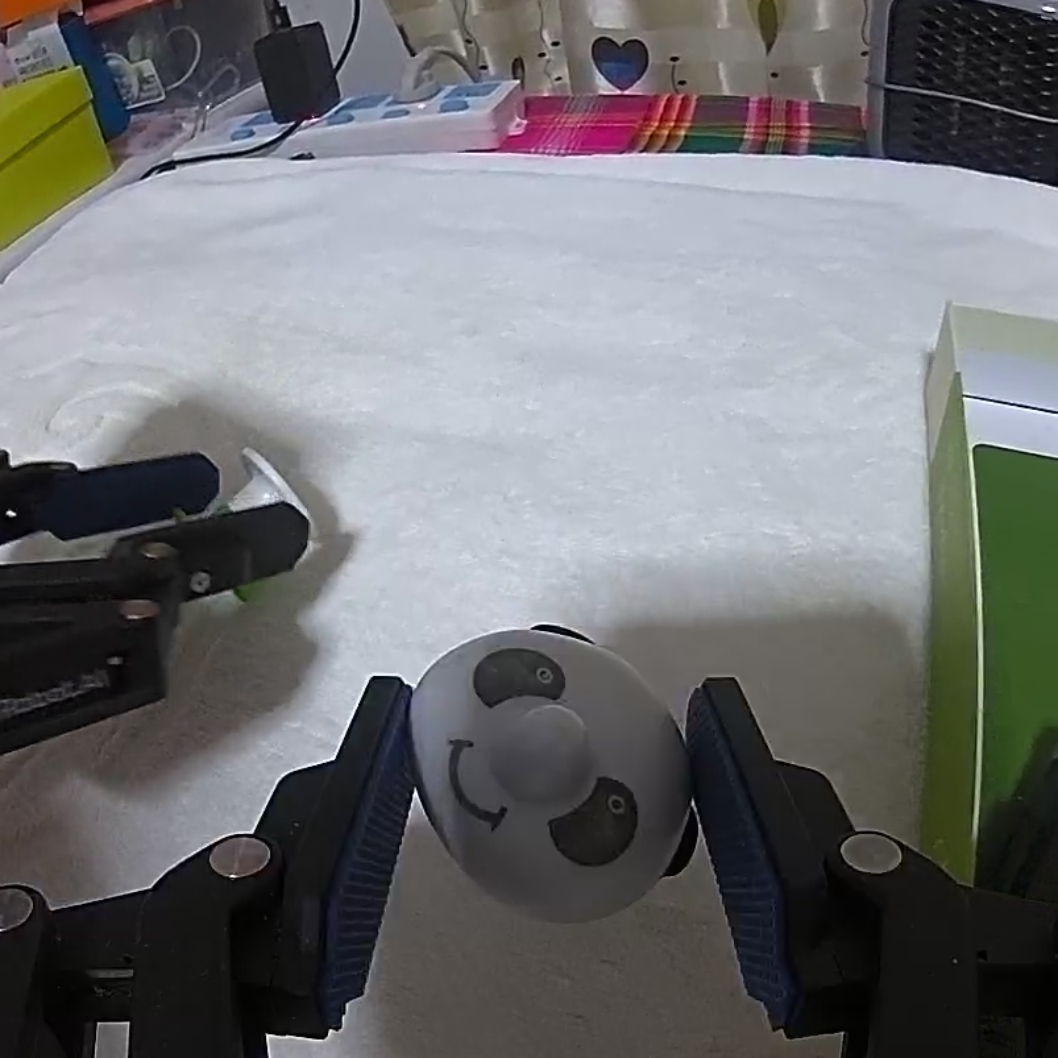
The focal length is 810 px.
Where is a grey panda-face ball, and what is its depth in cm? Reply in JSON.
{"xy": [544, 787], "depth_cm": 9.9}
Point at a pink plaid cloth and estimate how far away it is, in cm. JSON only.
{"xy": [683, 121], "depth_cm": 48.1}
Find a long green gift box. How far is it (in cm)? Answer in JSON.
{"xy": [953, 563], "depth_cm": 17.2}
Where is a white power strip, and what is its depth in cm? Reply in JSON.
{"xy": [419, 121], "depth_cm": 46.8}
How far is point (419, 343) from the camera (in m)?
0.300
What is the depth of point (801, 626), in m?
0.192
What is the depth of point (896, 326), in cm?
27.2
